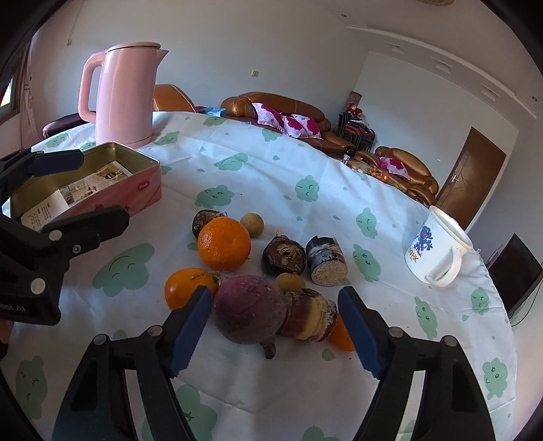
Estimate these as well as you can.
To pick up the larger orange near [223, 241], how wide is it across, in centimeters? 4.6 cm
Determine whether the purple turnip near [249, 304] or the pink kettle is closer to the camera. the purple turnip
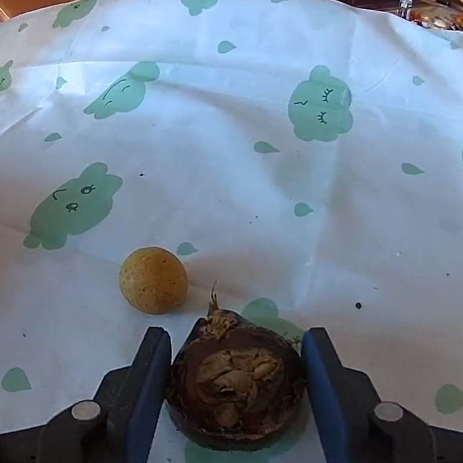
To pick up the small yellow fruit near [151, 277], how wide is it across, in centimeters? 2.7 cm
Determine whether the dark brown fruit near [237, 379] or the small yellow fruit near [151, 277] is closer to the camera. the dark brown fruit
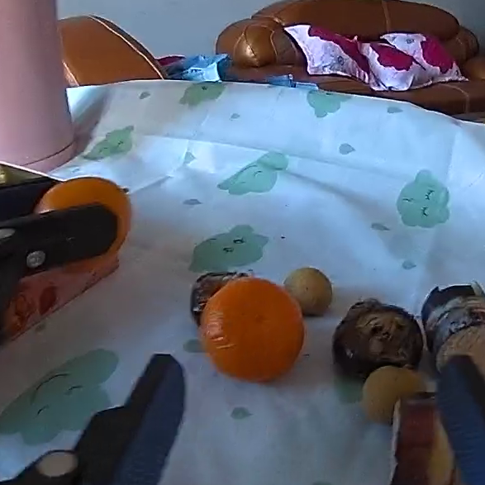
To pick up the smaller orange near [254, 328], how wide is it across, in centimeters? 4.6 cm
